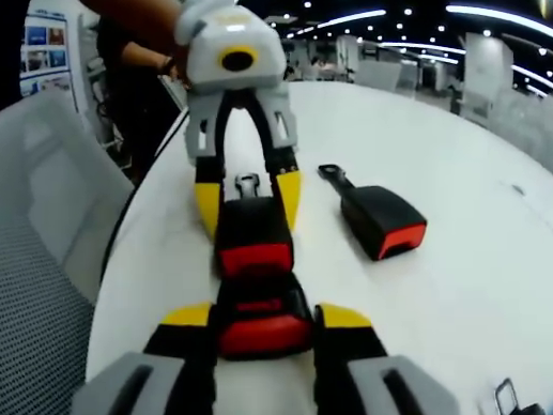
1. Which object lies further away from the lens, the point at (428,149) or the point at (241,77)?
the point at (428,149)
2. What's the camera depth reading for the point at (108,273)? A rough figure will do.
approximately 0.15 m
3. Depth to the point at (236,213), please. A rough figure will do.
approximately 0.17 m
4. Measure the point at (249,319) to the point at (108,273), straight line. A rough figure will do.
approximately 0.14 m
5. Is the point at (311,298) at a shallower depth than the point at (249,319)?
no
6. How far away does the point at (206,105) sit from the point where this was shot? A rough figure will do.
approximately 0.17 m
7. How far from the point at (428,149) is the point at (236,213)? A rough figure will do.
approximately 0.40 m
